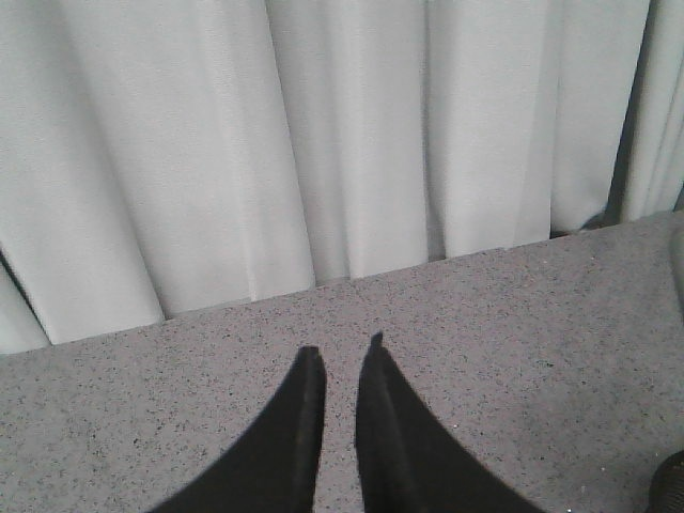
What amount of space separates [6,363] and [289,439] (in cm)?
52.0

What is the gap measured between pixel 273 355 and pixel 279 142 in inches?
7.64

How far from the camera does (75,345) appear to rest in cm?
50.6

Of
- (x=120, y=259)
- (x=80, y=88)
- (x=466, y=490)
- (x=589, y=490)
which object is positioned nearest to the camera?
(x=466, y=490)

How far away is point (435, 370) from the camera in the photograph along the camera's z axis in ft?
1.53

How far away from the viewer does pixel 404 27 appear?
0.46 metres

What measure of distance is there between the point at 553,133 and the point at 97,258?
0.45 metres

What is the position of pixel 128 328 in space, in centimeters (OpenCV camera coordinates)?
(-21.0, 9.2, 52.1)

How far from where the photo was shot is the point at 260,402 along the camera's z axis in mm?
447

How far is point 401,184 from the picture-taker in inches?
20.89

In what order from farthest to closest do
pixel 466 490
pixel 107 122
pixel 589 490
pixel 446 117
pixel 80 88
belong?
1. pixel 446 117
2. pixel 107 122
3. pixel 80 88
4. pixel 589 490
5. pixel 466 490

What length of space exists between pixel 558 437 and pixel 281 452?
1.318 ft

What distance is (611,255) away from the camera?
590mm

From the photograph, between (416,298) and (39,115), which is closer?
(39,115)

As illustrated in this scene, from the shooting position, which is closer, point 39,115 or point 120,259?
point 39,115

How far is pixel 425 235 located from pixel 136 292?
30.3cm

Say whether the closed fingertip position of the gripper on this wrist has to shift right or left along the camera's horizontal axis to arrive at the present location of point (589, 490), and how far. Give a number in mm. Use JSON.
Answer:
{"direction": "right", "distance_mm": 175}

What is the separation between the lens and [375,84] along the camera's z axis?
0.46 meters

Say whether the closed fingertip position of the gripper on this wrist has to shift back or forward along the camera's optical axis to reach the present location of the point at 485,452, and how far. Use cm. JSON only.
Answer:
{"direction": "forward", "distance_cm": 28.6}

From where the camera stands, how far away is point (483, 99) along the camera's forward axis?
49.6 centimetres

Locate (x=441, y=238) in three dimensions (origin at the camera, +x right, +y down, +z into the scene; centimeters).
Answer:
(11.4, 0.4, 60.4)

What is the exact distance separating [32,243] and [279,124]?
0.23 metres

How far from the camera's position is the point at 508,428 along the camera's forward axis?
1.374 feet

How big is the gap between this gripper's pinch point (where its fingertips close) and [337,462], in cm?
31.7

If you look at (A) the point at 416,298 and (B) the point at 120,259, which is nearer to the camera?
(B) the point at 120,259

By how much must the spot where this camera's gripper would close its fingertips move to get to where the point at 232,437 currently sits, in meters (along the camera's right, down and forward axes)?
(-0.087, 0.127, 0.304)

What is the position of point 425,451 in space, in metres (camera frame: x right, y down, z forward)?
(0.012, 0.030, 0.075)
